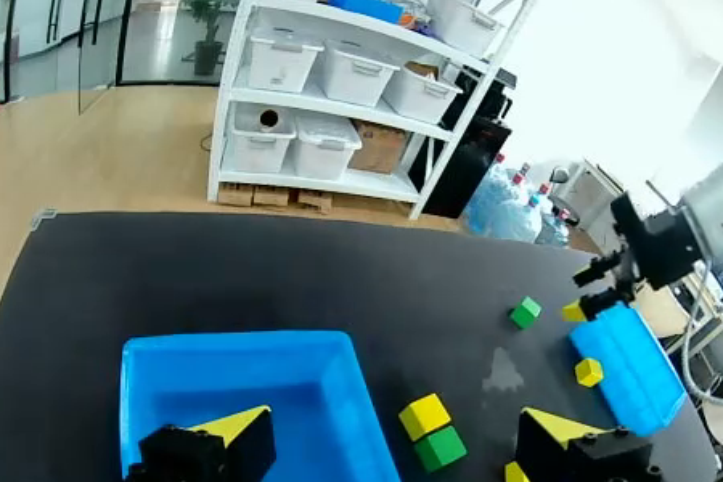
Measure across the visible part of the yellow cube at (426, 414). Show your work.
Actual size ≈ 3.8 cm
Opposite edges: (405, 426), (442, 406)
Size in pixels = √((442 - 405)² + (426 - 406)²) = 42 px
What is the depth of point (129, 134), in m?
1.47
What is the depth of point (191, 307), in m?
0.28
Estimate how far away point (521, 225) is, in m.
1.70
